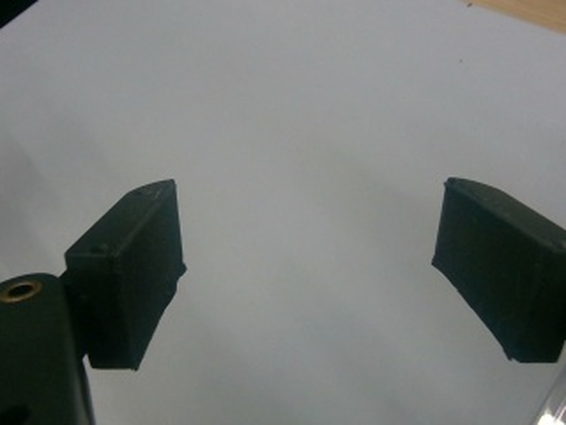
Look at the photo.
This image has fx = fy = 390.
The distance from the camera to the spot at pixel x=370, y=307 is 8.0 inches.
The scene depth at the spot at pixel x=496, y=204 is 3.4 inches.
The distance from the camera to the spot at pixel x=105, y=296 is 2.8 inches.
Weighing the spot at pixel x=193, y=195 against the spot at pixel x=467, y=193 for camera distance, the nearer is the spot at pixel x=467, y=193.
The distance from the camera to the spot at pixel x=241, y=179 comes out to 10.2 inches.
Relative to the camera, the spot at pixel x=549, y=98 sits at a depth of 9.3 inches.
